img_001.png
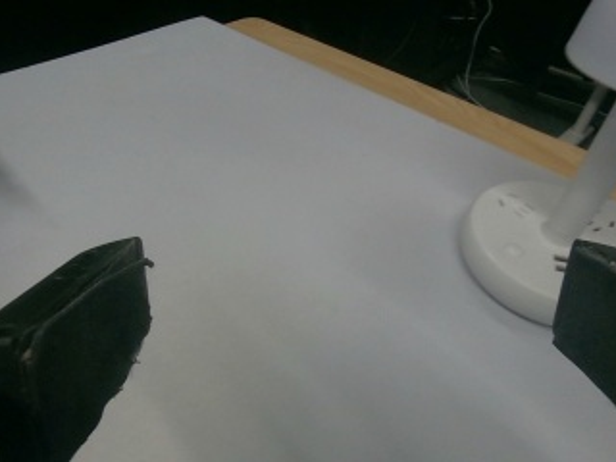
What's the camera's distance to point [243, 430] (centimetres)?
21.3
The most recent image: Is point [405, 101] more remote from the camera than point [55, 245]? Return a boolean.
true
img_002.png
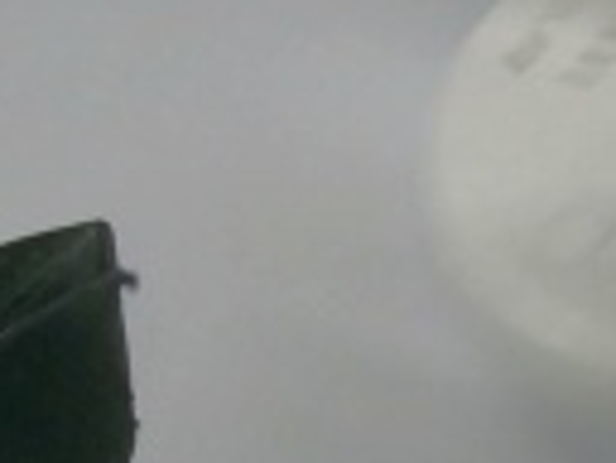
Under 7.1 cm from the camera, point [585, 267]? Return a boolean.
false
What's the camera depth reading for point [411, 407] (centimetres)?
19.5
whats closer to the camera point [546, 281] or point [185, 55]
point [546, 281]
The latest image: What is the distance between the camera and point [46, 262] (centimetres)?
8.5
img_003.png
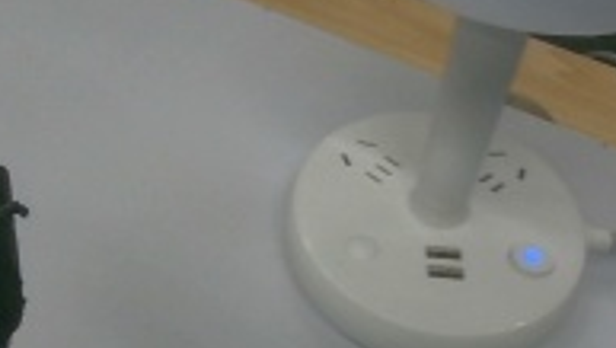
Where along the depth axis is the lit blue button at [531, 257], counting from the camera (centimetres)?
26.2
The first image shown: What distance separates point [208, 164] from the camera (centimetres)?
36.5
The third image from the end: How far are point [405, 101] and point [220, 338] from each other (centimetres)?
37.1
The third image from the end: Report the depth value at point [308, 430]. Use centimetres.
21.4
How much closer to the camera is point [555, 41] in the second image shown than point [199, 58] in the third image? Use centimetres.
17.9
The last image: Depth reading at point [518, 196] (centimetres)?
28.3
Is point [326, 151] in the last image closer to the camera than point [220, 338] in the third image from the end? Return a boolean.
false
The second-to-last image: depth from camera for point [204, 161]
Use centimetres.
26.0
